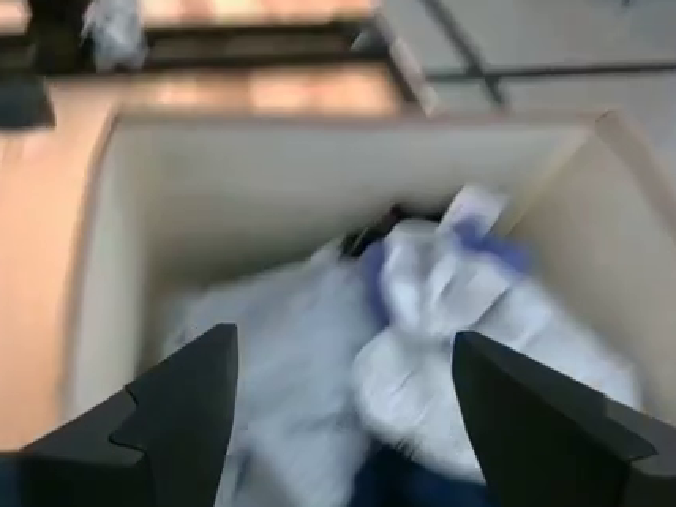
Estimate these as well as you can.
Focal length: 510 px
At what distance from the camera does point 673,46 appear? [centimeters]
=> Along the camera's viewing axis, point 673,46 is 244.2 centimeters out.
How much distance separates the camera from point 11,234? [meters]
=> The camera is separated from point 11,234 by 0.420 meters.
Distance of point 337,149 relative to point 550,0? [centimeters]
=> The distance from point 550,0 to point 337,149 is 261.3 centimeters.
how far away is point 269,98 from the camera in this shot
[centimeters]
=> In camera coordinates, point 269,98 has a depth of 57.8 centimeters.
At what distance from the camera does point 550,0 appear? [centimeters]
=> Looking through the camera, point 550,0 is about 245.3 centimeters away.
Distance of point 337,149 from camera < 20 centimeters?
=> no
